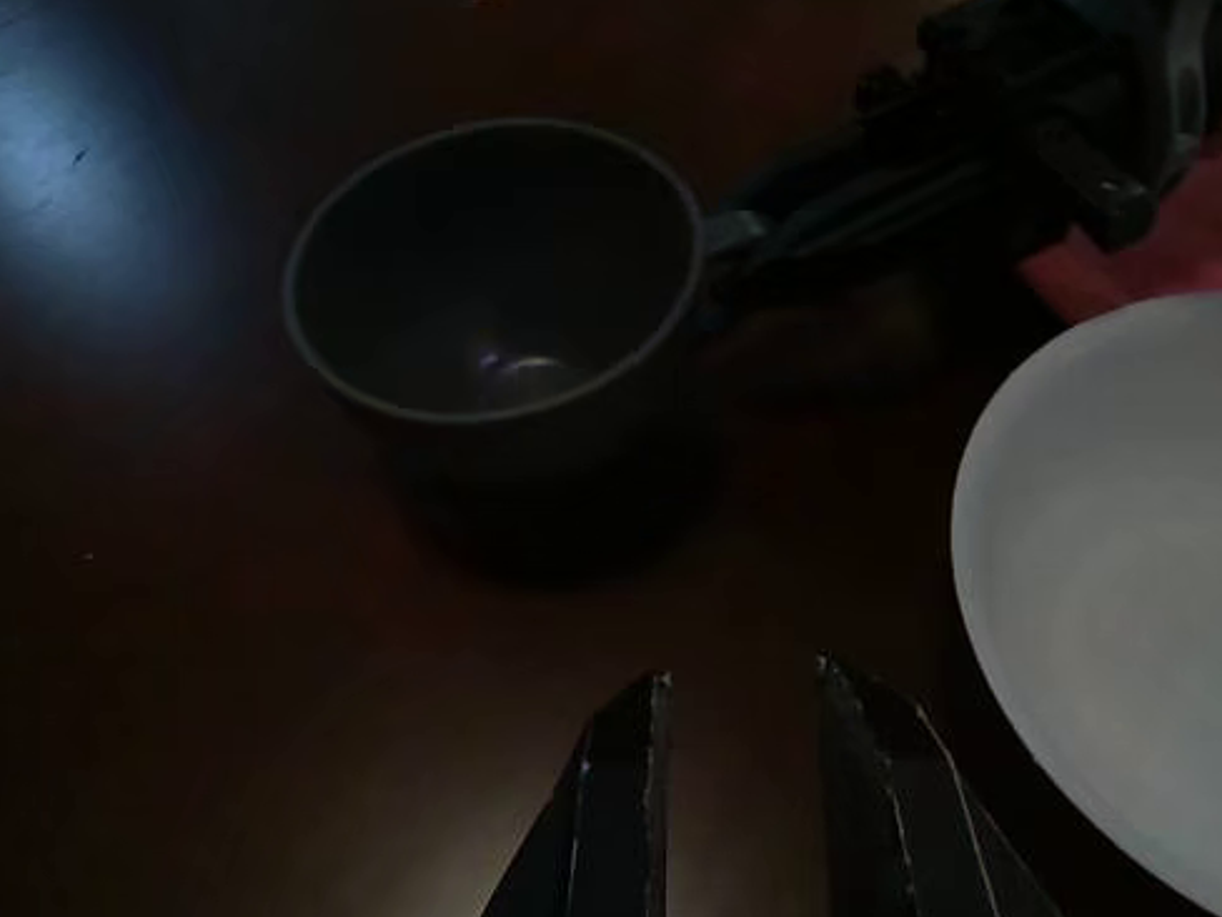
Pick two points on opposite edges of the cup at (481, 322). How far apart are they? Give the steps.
True size ~ 9.2 cm
Edge pixels: (446, 478), (528, 119)
Size in pixels = sqrt((528 - 446)**2 + (478 - 119)**2) = 368 px
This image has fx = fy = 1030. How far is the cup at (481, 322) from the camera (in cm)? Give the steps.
Distance = focal length * true size / size in pixels = 1030 * 9.2 / 368 = 25.8 cm
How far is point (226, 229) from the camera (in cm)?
33.7
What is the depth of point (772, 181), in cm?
26.8
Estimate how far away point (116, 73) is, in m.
0.380
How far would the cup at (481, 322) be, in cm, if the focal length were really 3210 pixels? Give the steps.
Distance = focal length * true size / size in pixels = 3210 * 9.2 / 368 = 80.2 cm
